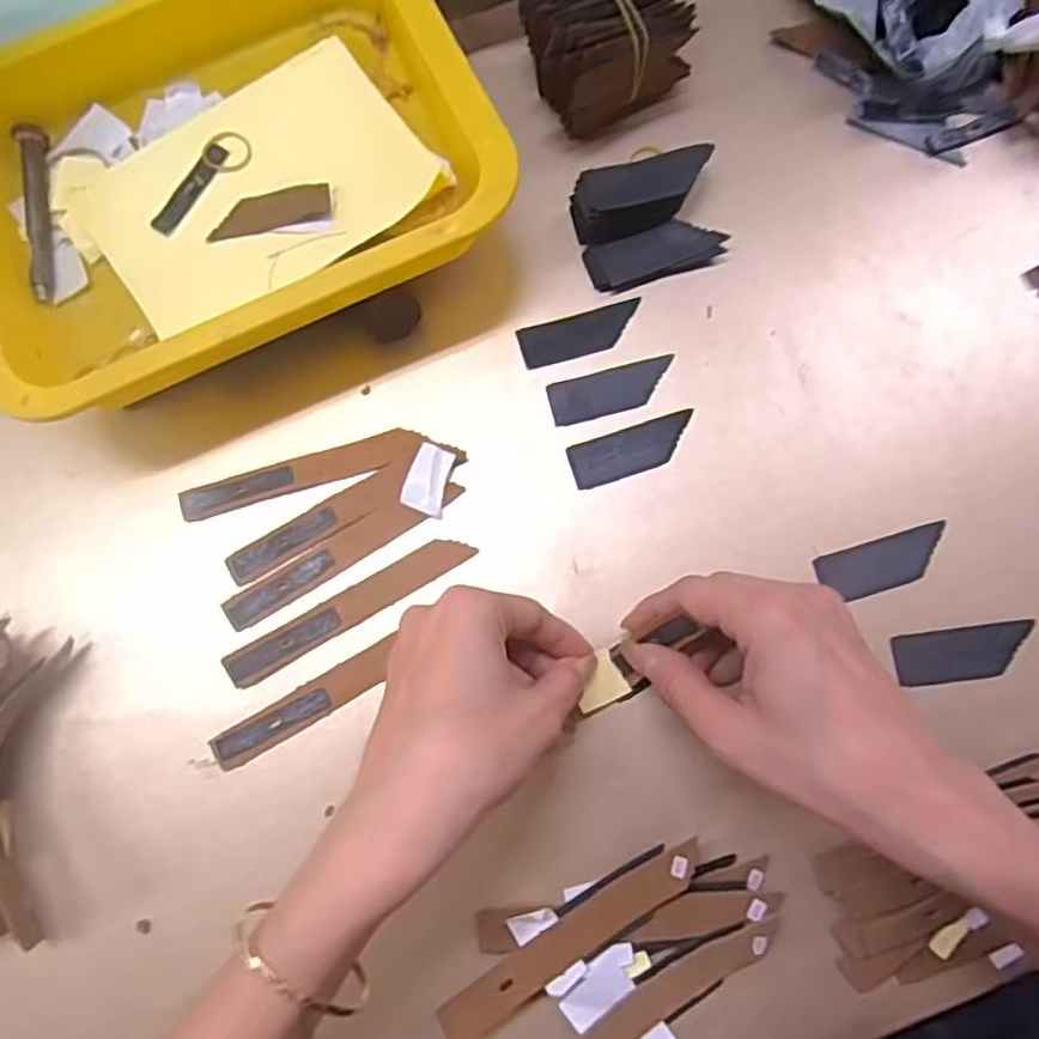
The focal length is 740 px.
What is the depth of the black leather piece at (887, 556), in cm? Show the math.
Edges: (813, 571), (944, 530)
Actual size ≈ 6.4 cm
Size in the image = √((944 - 813)² + (571 - 530)²) = 137 px
Depth = focal length × actual size / size in the image = 740 × 6.4 / 137 = 34.6 cm
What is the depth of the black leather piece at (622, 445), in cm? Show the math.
Edges: (566, 456), (692, 414)
Actual size ≈ 6.5 cm
Size in the image = √((692 - 566)² + (456 - 414)²) = 133 px
Depth = focal length × actual size / size in the image = 740 × 6.5 / 133 = 36.2 cm
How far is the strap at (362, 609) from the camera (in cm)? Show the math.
Edges: (229, 678), (468, 545)
Actual size ≈ 12.8 cm
Size in the image = √((468 - 229)² + (678 - 545)²) = 274 px
Depth = focal length × actual size / size in the image = 740 × 12.8 / 274 = 34.6 cm
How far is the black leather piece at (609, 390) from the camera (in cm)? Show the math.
Edges: (546, 392), (673, 358)
Actual size ≈ 6.6 cm
Size in the image = √((673 - 546)² + (392 - 358)²) = 131 px
Depth = focal length × actual size / size in the image = 740 × 6.6 / 131 = 37.3 cm
